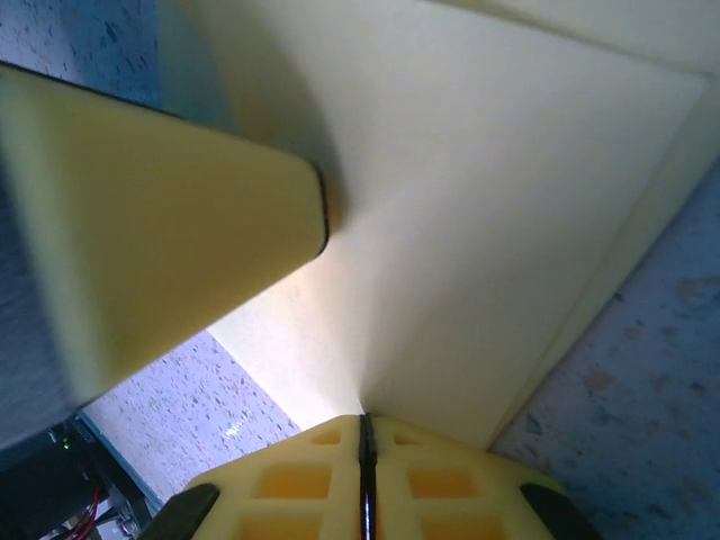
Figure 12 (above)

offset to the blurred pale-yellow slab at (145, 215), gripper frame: Left by 0.026 m, up by 0.056 m and back by 0.021 m
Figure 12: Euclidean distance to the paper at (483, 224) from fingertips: 0.056 m
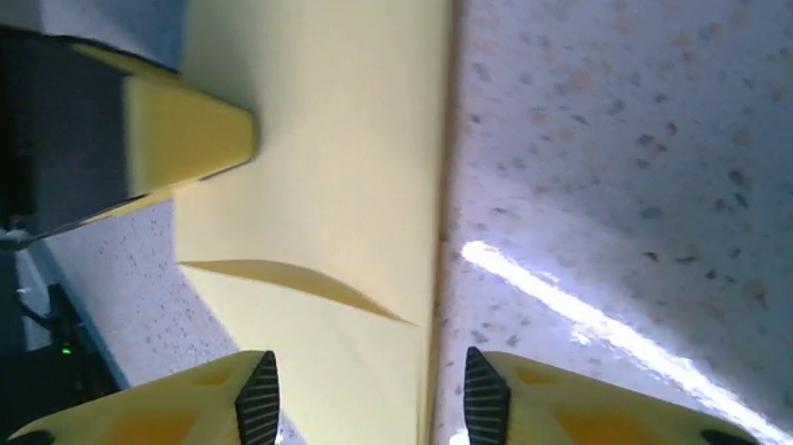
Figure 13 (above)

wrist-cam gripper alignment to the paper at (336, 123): Left by 0.010 m and up by 0.021 m
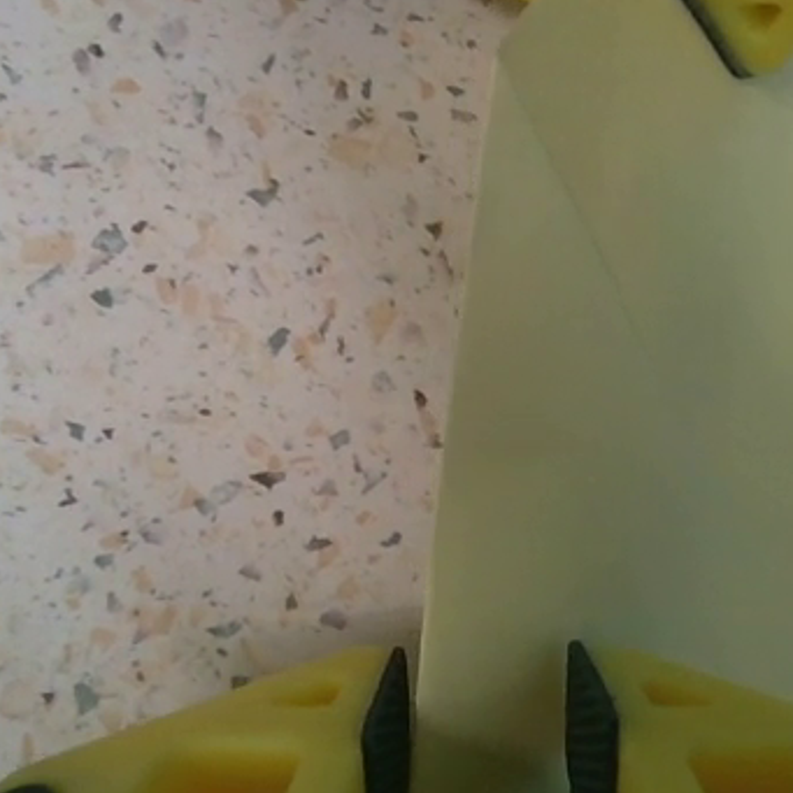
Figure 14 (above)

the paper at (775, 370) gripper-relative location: Right by 0.035 m, up by 0.021 m and forward by 0.032 m
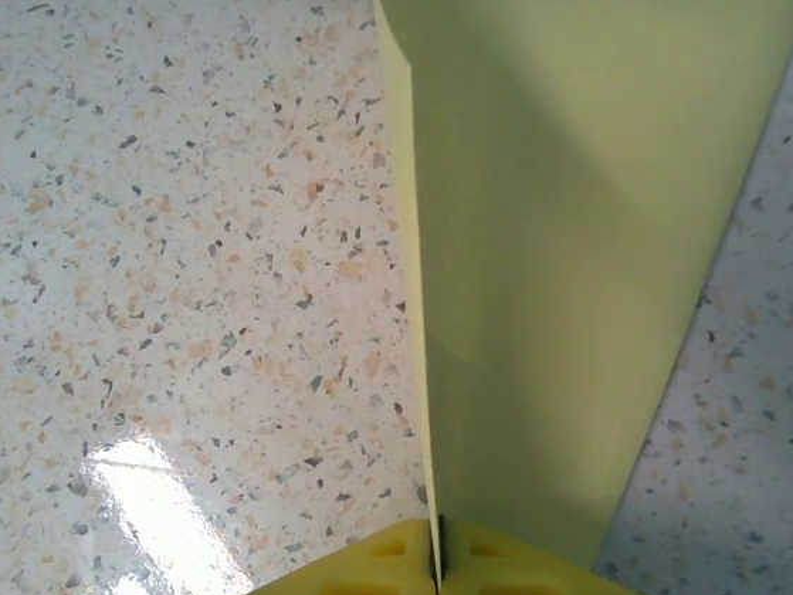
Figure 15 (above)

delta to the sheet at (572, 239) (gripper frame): Right by 0.027 m, up by 0.042 m and forward by 0.041 m
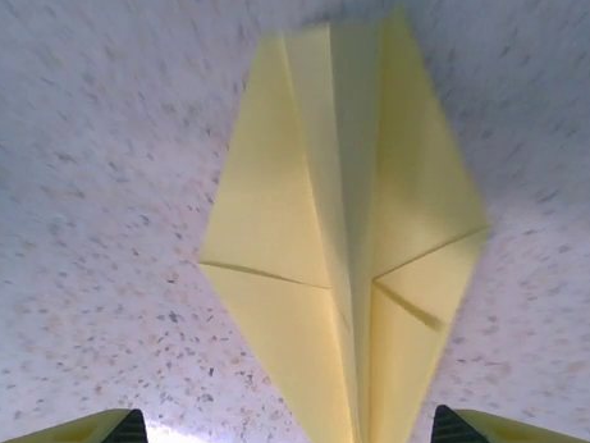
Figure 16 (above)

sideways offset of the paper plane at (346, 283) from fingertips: Right by 0.021 m
